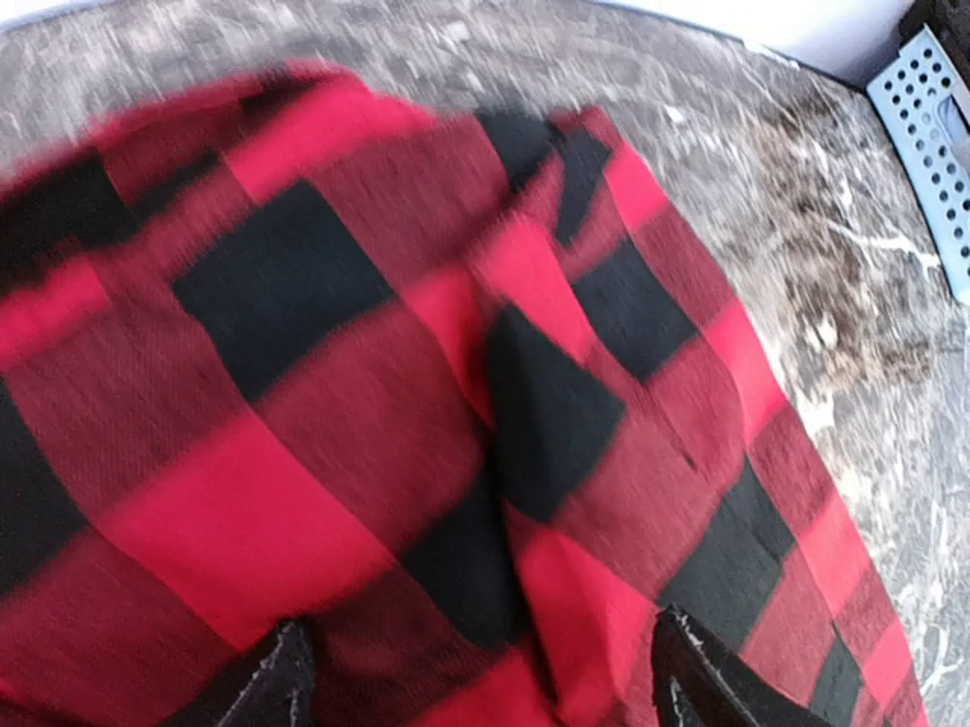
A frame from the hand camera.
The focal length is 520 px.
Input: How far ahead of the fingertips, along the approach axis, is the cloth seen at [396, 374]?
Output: Something like 3.1cm.
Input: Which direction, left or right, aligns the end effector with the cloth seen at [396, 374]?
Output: Looks like left.
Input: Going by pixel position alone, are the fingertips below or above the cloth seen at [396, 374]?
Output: In the image, the fingertips are below the cloth seen at [396, 374].
